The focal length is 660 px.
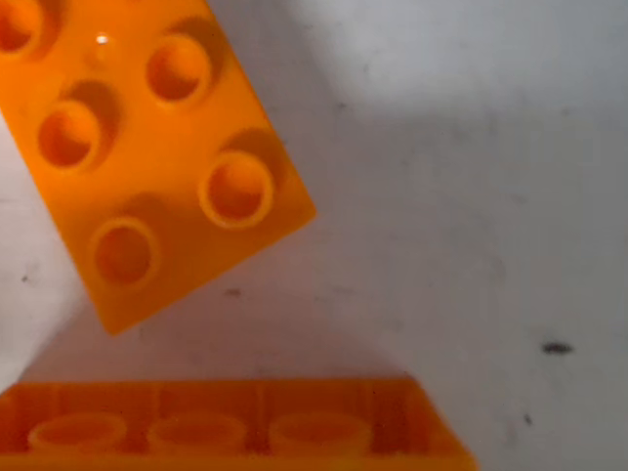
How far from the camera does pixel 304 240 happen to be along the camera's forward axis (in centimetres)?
10.5

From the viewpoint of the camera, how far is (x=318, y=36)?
103 mm

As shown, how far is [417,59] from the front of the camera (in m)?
0.104

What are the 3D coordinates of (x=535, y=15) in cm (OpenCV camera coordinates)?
(3.3, -3.2, 10.5)

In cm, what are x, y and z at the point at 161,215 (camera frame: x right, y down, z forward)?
(-2.0, -0.3, 8.5)

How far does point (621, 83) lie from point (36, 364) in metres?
0.100

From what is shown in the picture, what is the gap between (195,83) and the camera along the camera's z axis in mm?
84

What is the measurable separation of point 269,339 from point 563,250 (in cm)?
4.6

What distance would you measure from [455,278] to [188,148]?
46 millimetres

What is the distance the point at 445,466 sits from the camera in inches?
2.93

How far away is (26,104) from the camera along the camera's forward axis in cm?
8.3

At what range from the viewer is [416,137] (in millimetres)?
105

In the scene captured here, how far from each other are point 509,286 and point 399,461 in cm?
4.1

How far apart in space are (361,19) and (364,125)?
16 millimetres

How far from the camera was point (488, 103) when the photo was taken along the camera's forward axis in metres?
0.105

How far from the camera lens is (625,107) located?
106 mm

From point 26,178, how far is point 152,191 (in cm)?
3.1

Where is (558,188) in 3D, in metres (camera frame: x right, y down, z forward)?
(0.036, -0.007, 0.106)
